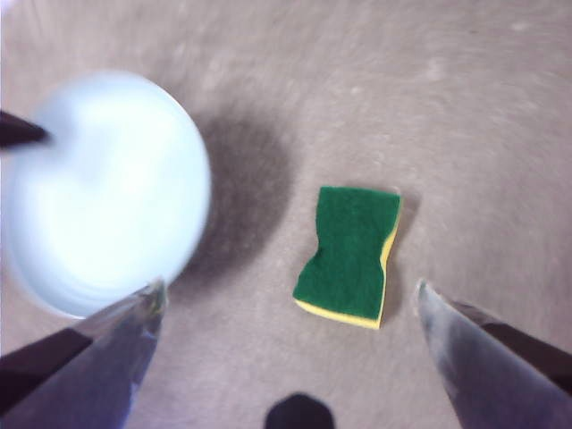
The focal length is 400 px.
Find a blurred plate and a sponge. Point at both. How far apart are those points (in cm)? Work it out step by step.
Blurred plate: at (103, 193), depth ≈ 36.5 cm
Sponge: at (349, 254), depth ≈ 30.5 cm
Difference across the image ≈ 21.9 cm
Depth difference = 36.5 − 30.5 = 6.0 cm
Total distance = √(difference across the image² + depth difference²) = √(21.9² + 6.0²) = 22.7 cm
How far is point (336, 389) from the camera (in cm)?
30.2
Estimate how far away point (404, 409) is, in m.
0.100
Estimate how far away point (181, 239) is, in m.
0.361
